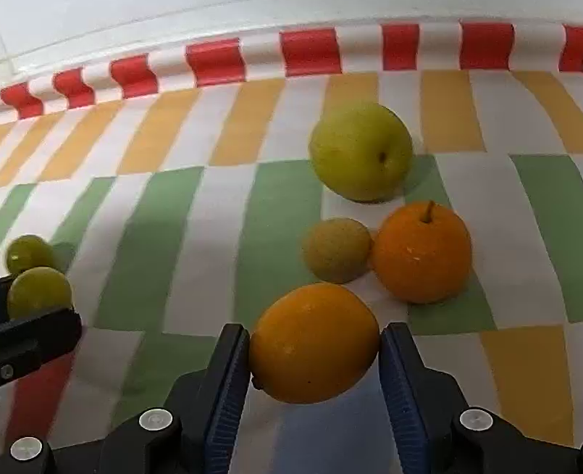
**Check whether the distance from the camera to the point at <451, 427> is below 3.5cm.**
nope

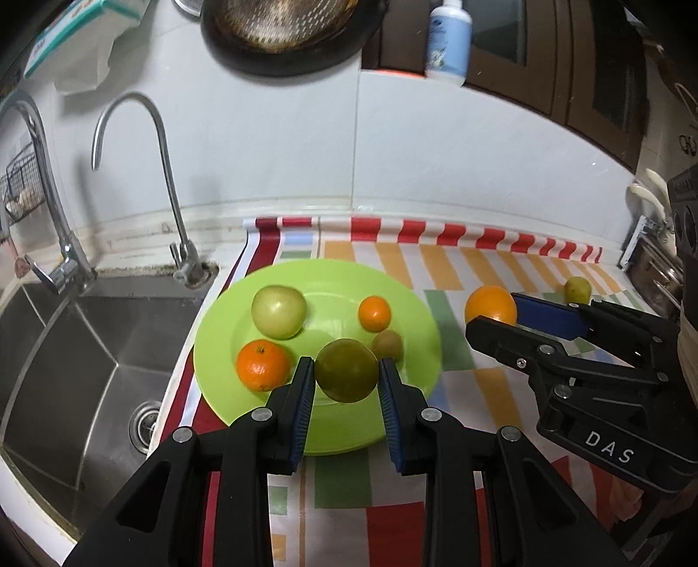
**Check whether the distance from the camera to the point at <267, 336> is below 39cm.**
yep

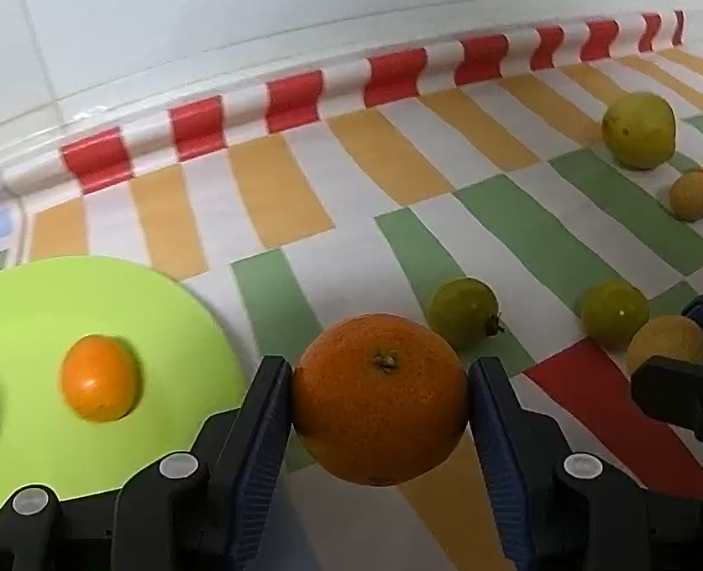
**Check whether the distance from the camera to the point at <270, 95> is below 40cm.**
yep

